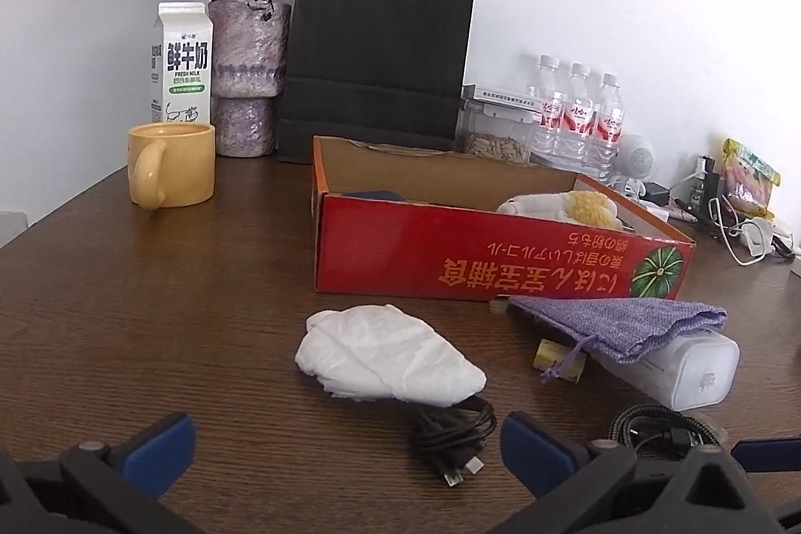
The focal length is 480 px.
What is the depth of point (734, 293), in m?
0.455
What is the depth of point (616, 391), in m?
0.266
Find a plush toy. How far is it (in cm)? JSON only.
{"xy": [574, 206], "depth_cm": 38.8}
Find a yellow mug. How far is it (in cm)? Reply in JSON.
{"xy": [171, 160], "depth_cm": 43.8}
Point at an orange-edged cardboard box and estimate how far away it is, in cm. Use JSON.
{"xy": [439, 244], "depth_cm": 31.9}
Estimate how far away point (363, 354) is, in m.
0.246
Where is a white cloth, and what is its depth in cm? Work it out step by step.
Location: (367, 351)
Opposite edges: (300, 346), (467, 360)
Apparent size = √((467 − 300)² + (360 − 346)²) = 168 px
Actual size ≈ 8.8 cm
Distance from the camera = focal length × actual size / apparent size = 480 × 8.8 / 168 = 25.1 cm
